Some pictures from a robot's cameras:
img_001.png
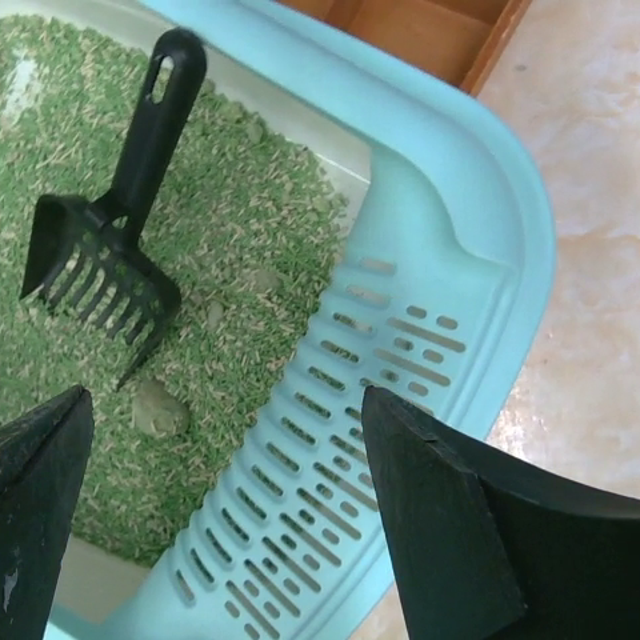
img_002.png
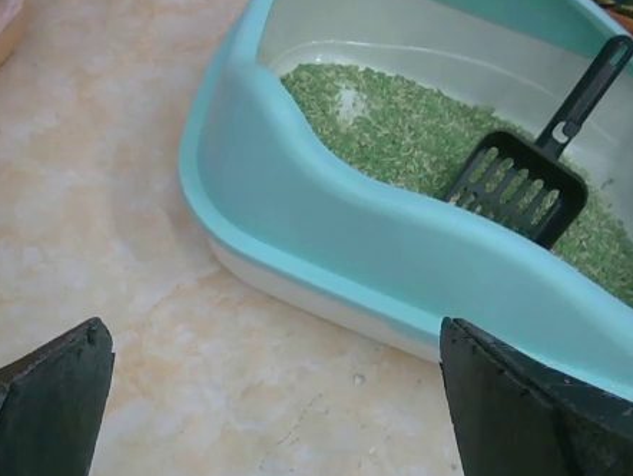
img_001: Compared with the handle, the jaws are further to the right in the image.
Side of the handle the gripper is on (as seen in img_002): left
